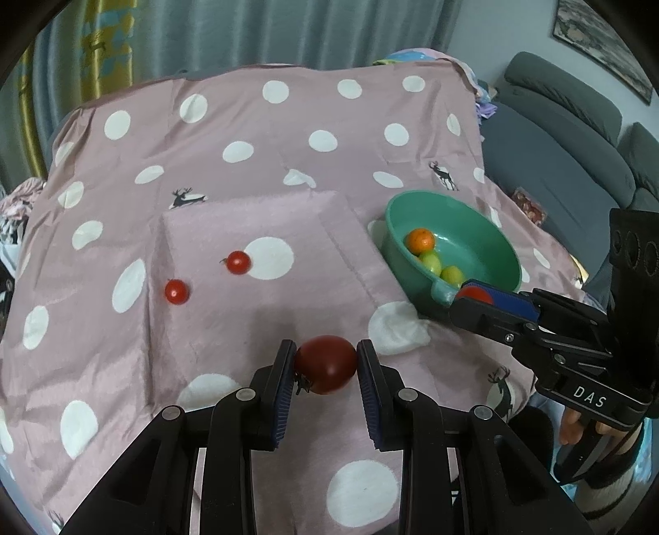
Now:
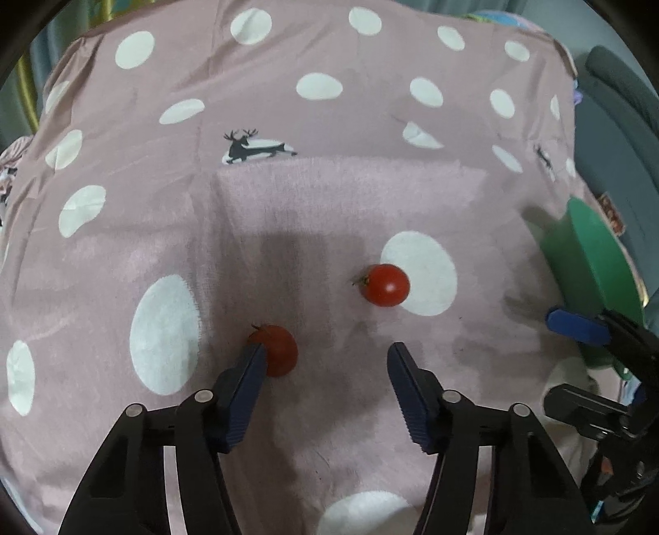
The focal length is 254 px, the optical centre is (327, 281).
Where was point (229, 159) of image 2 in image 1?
[172, 207]
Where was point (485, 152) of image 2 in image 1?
[365, 178]
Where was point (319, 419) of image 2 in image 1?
[194, 327]
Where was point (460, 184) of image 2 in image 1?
[310, 204]
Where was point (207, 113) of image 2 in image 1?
[165, 176]
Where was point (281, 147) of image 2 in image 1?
[202, 198]
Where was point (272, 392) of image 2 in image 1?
[174, 313]
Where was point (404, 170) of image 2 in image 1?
[266, 201]
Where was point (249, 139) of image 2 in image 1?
[186, 194]
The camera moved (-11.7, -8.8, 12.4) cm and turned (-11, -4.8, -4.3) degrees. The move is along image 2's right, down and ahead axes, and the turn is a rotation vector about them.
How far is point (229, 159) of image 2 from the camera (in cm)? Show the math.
Match in image 1: (172, 207)
Lens distortion: too large to triangulate
Estimated depth: about 20.8 cm
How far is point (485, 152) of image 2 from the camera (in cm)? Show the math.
Match in image 1: (365, 178)
Lens distortion: too large to triangulate
Estimated depth: about 30.3 cm
